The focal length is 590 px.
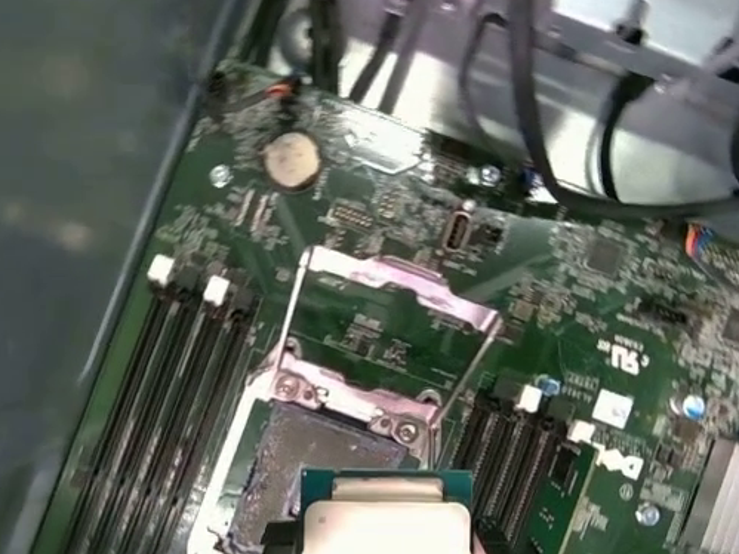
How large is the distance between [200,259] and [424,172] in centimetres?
9.0

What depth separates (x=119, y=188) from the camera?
184 mm

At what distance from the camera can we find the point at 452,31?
24.3 cm

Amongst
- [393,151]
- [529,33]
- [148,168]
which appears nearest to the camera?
[529,33]

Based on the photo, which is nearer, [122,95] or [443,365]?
[122,95]

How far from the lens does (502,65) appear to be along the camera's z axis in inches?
9.55

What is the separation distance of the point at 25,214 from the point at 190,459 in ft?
0.365

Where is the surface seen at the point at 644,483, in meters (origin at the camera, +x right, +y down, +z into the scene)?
(0.104, 0.078, 0.221)

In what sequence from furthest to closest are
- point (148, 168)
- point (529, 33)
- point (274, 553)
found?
point (148, 168), point (529, 33), point (274, 553)

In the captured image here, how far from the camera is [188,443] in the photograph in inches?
8.20

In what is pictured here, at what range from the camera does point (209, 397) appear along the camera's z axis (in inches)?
8.22

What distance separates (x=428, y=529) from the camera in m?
0.144

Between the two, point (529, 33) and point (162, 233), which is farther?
point (162, 233)

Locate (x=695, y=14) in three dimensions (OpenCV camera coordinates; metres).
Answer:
(0.079, -0.064, 0.147)

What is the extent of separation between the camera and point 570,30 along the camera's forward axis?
15.0 cm

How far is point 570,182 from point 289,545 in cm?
17.7

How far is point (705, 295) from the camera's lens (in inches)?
8.91

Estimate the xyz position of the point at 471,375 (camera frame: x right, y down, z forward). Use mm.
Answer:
(38, 37, 220)

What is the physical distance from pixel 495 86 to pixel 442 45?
0.090 ft

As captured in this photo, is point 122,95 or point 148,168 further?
point 148,168

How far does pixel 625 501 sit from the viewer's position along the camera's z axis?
0.720 ft

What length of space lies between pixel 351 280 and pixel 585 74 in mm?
128

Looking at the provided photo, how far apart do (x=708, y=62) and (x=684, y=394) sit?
12.7 centimetres
